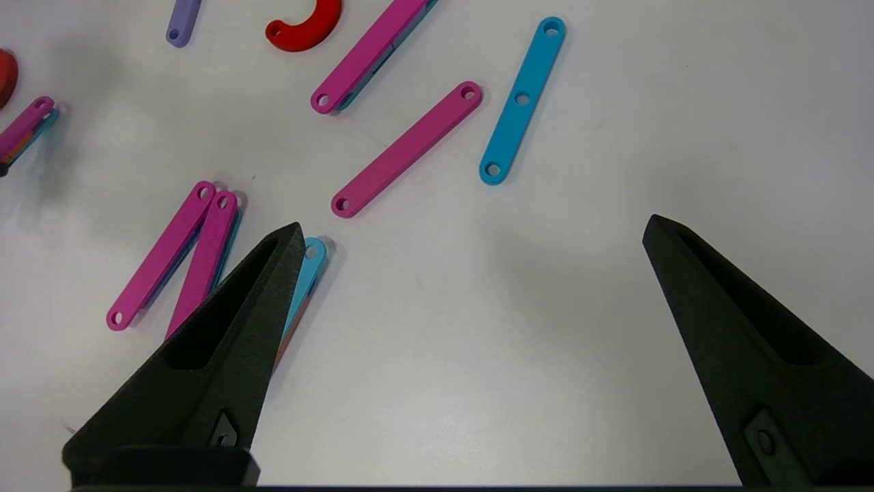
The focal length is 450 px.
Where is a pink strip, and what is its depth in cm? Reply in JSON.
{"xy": [462, 100], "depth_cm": 29.3}
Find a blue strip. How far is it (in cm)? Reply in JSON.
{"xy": [544, 48], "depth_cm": 28.6}
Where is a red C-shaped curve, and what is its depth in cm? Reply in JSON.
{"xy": [292, 38], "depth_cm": 33.5}
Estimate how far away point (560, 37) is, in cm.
28.5
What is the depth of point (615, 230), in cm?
26.3
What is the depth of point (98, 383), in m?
0.332
